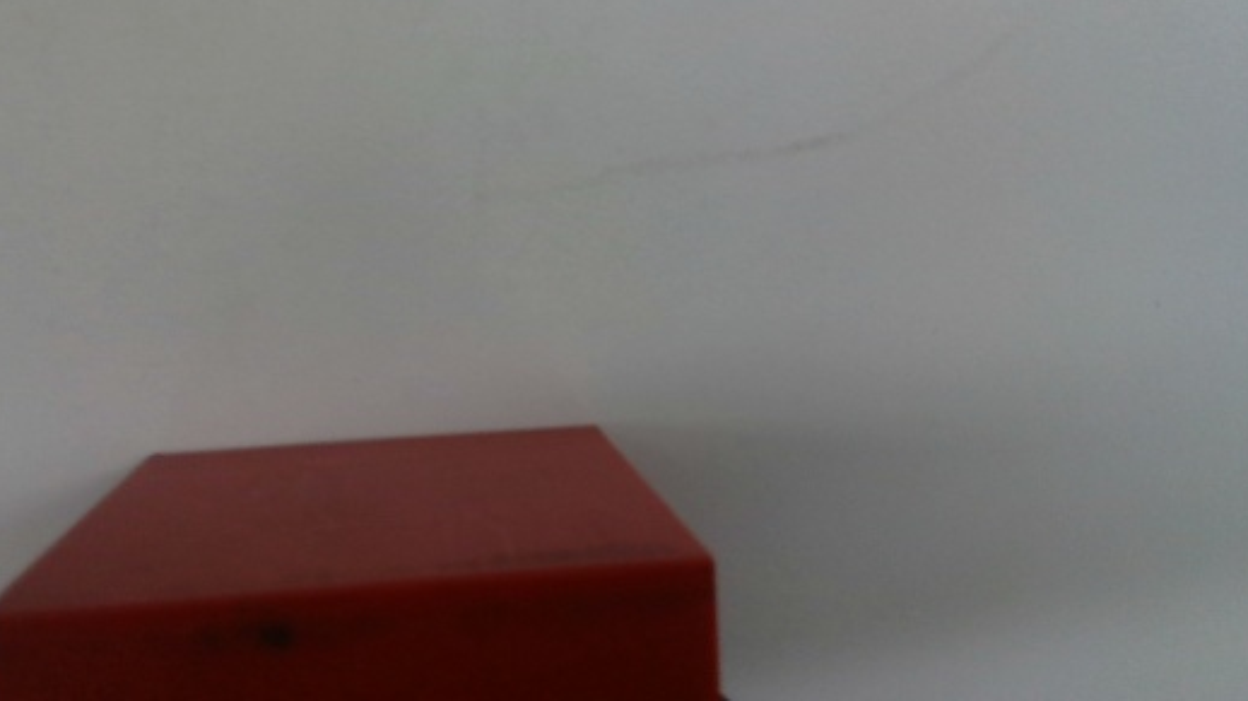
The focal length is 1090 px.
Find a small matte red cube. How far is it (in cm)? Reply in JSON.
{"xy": [471, 567], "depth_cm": 8.7}
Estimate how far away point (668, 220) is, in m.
0.124
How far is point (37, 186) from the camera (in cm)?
12.6
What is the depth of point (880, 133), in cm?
12.2
